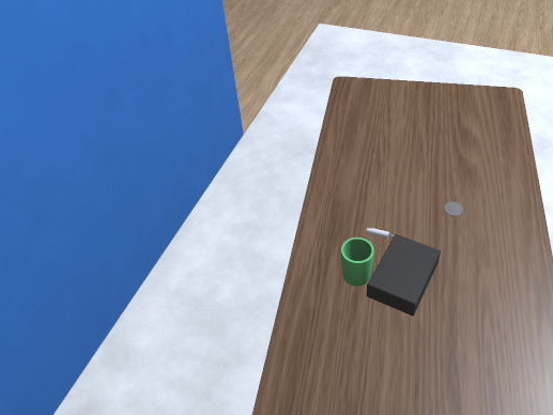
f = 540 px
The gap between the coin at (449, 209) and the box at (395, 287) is 74 millimetres.
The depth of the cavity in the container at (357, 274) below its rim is 40 millimetres.
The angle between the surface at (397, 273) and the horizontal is 0°.
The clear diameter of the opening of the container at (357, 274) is 29 millimetres.
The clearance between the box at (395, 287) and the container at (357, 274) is 5 millimetres.
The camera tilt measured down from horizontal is 47°.
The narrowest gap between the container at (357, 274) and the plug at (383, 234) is 43 millimetres.
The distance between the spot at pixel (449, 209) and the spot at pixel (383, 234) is 95 millimetres.
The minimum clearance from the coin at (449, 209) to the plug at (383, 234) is 69 millimetres.
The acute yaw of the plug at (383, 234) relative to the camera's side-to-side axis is 22°.
